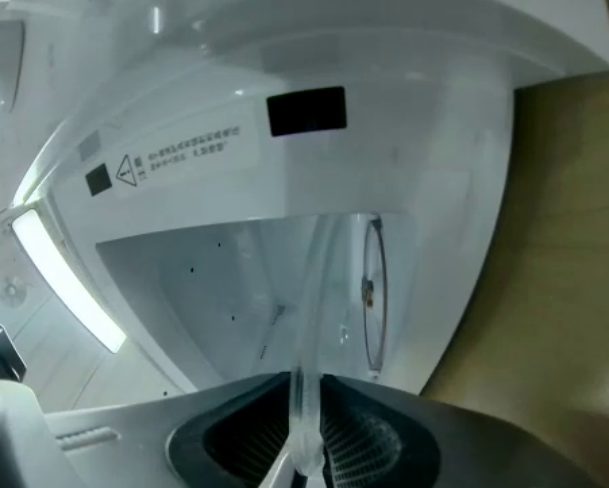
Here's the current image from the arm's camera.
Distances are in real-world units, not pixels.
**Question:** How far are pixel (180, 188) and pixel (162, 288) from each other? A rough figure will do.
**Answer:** 15 cm.

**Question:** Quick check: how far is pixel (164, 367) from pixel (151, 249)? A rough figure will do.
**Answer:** 13 cm.

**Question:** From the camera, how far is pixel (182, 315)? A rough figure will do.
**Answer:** 20 cm.

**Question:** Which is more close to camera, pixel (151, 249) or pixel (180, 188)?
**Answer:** Pixel (180, 188).

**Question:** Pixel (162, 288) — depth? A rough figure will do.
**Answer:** 17 cm.

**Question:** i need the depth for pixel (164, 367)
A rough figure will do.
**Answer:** 18 cm.

